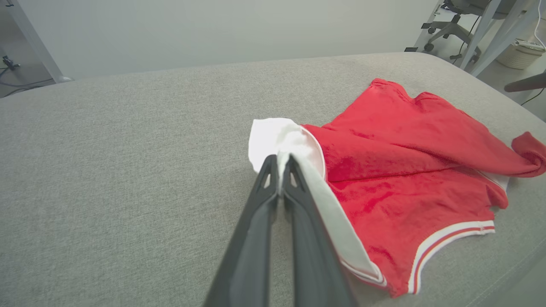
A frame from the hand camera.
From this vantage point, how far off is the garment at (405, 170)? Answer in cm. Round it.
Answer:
24
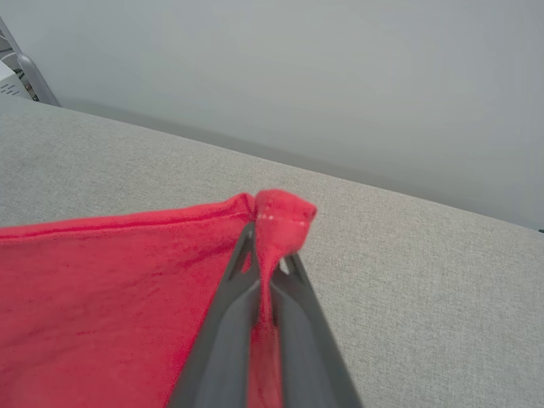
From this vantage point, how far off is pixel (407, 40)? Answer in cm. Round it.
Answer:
36
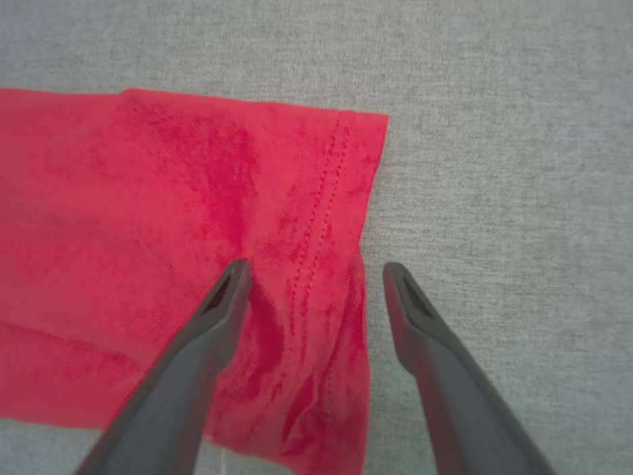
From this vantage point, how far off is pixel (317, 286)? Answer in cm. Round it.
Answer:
12
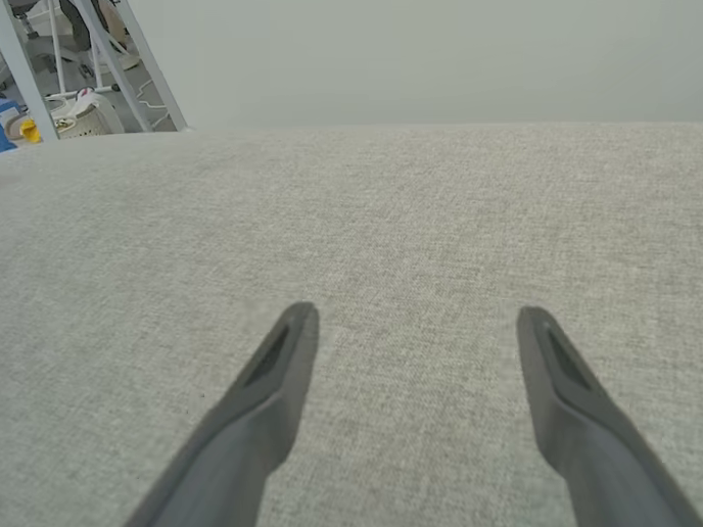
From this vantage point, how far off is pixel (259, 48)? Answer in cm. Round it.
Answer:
57
